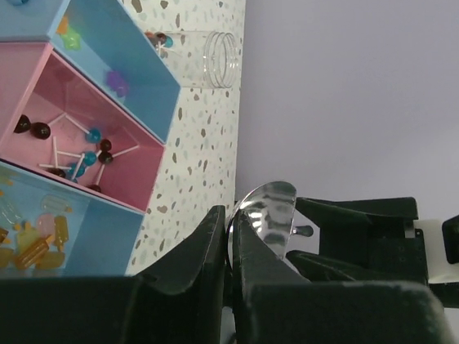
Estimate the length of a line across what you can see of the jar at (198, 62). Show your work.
Actual span ≈ 6.1 cm
Edge pixels: (198, 31), (198, 87)
Apparent span = 87 − 31 = 56 px
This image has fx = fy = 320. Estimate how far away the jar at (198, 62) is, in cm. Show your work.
Distance from the camera = focal length × actual span / apparent span = 320 × 6.1 / 56 = 34.9 cm
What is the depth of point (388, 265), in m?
0.298
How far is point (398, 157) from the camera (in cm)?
73.3
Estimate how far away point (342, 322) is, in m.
0.031
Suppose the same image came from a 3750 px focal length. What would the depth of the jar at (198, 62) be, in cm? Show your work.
Distance from the camera = focal length × actual span / apparent span = 3750 × 6.1 / 56 = 408.5 cm
